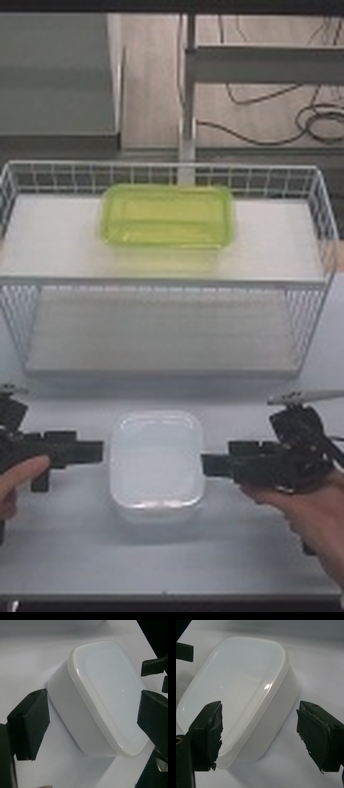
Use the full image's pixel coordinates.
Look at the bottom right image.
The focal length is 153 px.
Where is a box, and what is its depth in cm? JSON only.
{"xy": [239, 693], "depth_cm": 13.8}
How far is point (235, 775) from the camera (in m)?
0.180
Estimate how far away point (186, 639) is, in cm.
41.5
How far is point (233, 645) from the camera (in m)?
0.172
